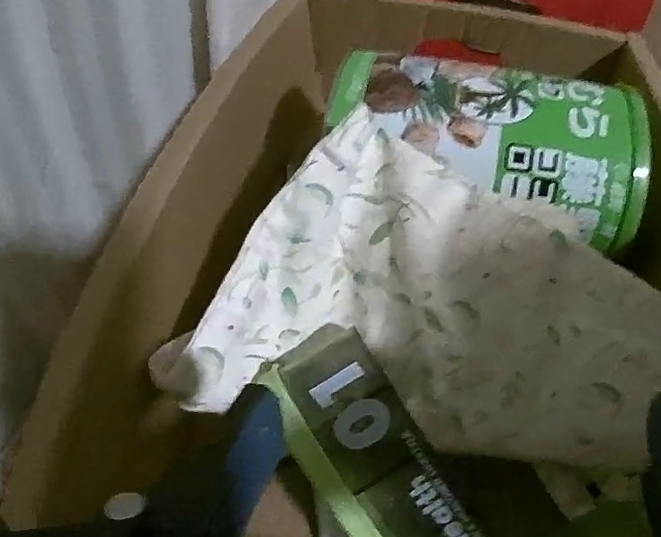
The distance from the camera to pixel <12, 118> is 27.2 cm.
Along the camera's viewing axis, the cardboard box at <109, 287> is 17.8 cm out.
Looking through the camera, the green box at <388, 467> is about 17.6 cm away.
